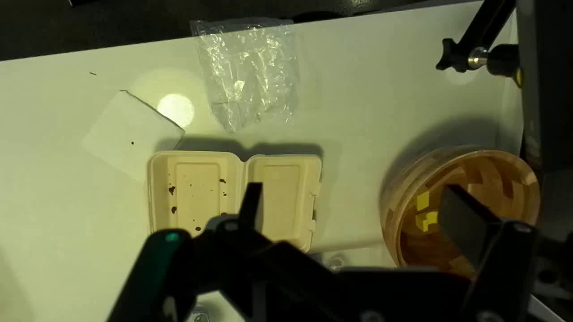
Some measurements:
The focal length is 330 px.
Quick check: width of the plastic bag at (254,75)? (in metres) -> 0.159 m
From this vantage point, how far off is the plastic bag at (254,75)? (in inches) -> 22.3 in
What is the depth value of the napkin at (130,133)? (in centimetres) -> 55.9 cm
